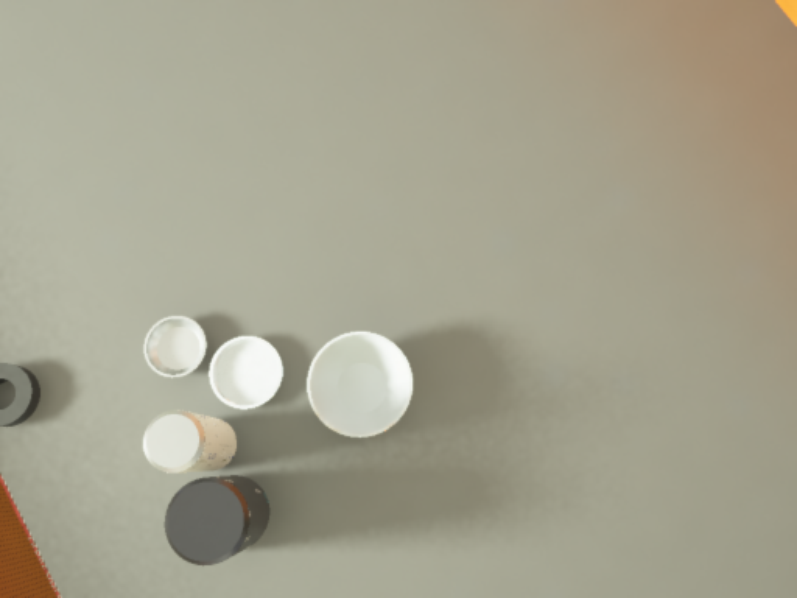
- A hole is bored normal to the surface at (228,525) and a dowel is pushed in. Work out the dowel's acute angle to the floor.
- about 90°
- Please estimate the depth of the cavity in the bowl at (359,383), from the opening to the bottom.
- about 4.0 centimeters
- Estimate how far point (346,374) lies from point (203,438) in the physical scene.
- about 18.3 centimeters
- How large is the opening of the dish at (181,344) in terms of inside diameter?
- about 6.0 centimeters
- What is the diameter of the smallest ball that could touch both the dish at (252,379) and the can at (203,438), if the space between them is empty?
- about 1.7 centimeters
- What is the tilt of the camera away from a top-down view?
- about 12°
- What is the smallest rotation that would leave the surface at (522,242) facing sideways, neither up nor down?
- about 90°
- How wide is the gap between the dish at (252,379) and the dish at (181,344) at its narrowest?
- about 0.9 centimeters
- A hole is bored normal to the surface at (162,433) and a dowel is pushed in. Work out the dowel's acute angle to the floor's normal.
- about 0°
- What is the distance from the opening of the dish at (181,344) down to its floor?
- about 1.3 centimeters
